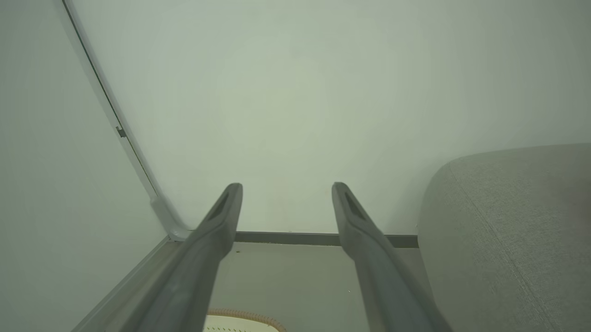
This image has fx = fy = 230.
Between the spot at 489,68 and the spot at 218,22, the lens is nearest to the spot at 489,68.
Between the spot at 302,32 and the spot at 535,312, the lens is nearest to the spot at 535,312.
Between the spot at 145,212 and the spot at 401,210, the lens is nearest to the spot at 401,210.
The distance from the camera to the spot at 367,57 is 46.2 cm.
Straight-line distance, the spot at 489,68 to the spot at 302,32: 38.2 cm.
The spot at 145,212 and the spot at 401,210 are 85.5 cm apart.
